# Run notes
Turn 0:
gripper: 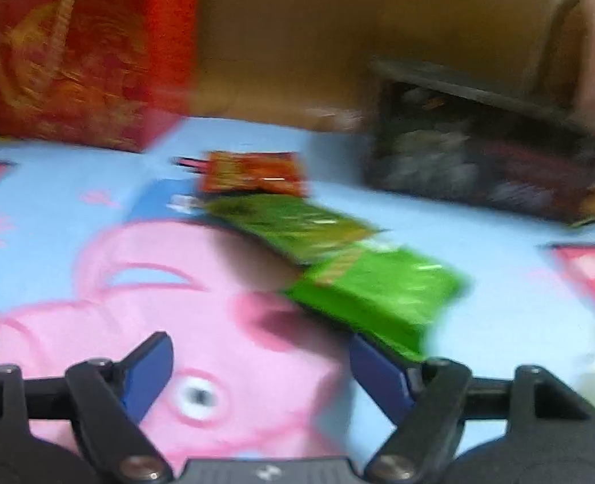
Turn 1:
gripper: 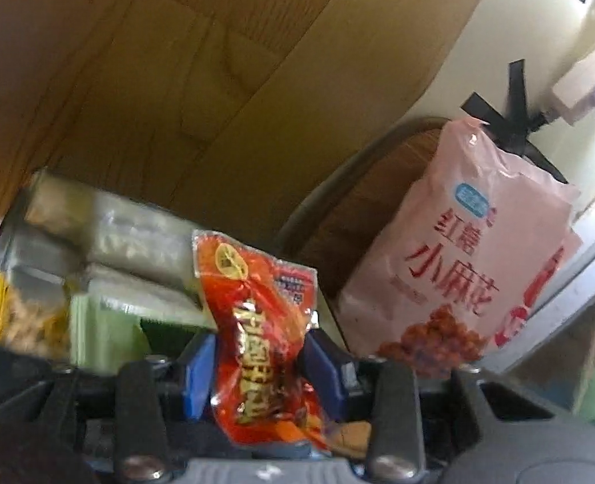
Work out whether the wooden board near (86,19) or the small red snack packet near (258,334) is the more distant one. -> The wooden board.
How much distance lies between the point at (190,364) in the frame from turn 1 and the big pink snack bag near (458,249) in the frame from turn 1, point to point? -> Looks like 25.8 cm.
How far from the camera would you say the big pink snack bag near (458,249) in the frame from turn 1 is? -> It's 31.0 cm away.
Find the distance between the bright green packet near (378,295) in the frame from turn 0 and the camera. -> Looks like 18.6 cm.
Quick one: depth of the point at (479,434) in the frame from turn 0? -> Approximately 14.5 cm.
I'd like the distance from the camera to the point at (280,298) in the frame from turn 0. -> Roughly 20.4 cm from the viewpoint.
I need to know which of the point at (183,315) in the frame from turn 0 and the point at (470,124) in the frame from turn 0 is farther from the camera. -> That would be the point at (470,124) in the frame from turn 0.
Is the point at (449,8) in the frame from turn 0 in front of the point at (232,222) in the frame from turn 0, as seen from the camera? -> No.
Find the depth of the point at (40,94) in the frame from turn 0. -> It's about 30.3 cm away.
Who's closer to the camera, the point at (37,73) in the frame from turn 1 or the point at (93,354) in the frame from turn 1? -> It's the point at (93,354) in the frame from turn 1.
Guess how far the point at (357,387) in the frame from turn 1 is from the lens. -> It's 10.4 cm away.
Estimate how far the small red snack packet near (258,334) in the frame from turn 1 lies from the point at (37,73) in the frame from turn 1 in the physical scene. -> Estimated: 19.0 cm.
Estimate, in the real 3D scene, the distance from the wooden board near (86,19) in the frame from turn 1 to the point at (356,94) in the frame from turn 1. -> Close to 16.8 cm.
